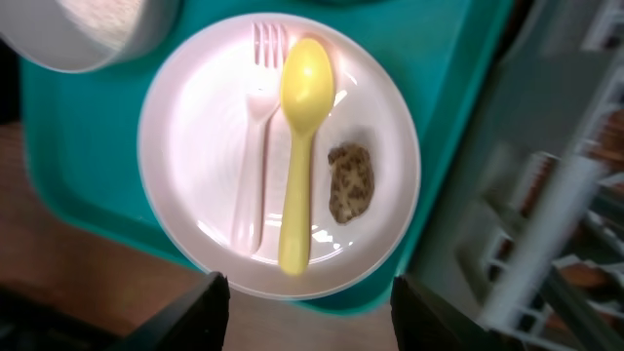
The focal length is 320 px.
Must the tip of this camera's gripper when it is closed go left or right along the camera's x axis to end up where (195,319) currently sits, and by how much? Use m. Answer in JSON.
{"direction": "left", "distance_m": 0.026}

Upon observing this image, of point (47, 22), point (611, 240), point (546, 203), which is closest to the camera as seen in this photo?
point (546, 203)

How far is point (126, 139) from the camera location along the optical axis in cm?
25.1

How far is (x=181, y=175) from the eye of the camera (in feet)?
0.794

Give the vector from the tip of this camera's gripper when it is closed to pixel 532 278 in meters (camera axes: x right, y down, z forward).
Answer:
(0.081, 0.003, 0.019)

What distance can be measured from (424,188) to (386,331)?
0.127 meters

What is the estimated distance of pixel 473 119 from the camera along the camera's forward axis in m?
0.189

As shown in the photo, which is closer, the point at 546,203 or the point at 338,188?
the point at 546,203

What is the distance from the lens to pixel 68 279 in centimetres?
30.8

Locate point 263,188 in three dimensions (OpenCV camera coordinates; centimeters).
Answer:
(-3.3, 1.1, 23.2)

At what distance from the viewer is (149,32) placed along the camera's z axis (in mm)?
193

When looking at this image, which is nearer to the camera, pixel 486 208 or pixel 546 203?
pixel 546 203

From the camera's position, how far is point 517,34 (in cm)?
17.0

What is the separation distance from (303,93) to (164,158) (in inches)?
4.60

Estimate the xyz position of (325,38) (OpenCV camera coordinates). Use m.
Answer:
(0.009, -0.080, 0.186)

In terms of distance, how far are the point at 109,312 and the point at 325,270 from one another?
0.230 metres

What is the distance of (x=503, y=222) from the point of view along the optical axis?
0.115 metres

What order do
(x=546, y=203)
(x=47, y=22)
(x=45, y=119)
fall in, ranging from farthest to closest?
(x=45, y=119), (x=47, y=22), (x=546, y=203)

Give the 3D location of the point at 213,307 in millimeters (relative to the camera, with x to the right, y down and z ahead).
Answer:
(-25, 35, 83)

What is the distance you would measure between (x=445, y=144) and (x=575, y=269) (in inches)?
4.53

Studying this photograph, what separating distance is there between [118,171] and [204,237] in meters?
0.092

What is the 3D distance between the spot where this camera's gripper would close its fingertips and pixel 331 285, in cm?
14.1

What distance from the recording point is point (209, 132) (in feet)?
0.755

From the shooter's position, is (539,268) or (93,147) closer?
(539,268)

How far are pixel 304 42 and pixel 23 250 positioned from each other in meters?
0.341

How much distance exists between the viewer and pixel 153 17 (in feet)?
0.616

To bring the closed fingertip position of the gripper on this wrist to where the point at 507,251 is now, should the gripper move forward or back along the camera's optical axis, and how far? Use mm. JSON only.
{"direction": "forward", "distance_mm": 21}
